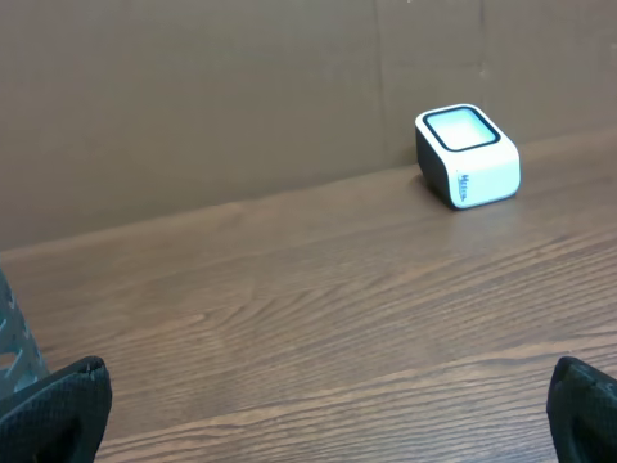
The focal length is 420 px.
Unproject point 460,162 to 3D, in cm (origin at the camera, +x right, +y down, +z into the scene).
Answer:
(17.2, -7.8, 46.6)

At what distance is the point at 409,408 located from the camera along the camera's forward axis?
275mm

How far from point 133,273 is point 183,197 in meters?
0.172

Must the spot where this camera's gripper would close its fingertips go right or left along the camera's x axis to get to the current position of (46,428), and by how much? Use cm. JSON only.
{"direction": "left", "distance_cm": 4.6}

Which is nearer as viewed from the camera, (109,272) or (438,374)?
(438,374)

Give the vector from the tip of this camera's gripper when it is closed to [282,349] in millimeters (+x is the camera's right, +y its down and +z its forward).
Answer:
(-24, 63, 249)

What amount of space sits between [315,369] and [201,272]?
0.207m

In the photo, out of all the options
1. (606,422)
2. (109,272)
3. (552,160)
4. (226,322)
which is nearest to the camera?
(606,422)

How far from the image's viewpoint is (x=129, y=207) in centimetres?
63.8

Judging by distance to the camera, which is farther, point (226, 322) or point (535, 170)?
point (535, 170)

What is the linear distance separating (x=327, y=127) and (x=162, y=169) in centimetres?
24.7

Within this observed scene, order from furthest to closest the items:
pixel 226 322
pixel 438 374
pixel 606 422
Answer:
pixel 226 322 > pixel 438 374 > pixel 606 422

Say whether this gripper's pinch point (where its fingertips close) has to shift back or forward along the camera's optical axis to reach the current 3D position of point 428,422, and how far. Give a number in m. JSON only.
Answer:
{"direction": "forward", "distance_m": 0.169}

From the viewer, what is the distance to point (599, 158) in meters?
0.538

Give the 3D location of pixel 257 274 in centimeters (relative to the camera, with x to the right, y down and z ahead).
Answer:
(-5.4, 4.6, 45.0)

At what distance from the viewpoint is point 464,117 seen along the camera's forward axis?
517 millimetres

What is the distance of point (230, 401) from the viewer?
309 mm

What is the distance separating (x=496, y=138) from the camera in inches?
19.03

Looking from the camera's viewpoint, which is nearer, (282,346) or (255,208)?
(282,346)

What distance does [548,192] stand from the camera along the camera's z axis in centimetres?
48.7

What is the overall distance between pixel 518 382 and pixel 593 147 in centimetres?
44.8

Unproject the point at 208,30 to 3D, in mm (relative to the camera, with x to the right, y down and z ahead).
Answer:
(-127, -256, 534)

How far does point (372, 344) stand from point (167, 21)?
1.516 ft

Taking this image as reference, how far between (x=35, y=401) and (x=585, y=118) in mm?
757

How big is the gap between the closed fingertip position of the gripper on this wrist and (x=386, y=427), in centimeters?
20.0

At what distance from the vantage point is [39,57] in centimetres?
53.5

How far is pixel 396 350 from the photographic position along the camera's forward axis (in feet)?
1.050
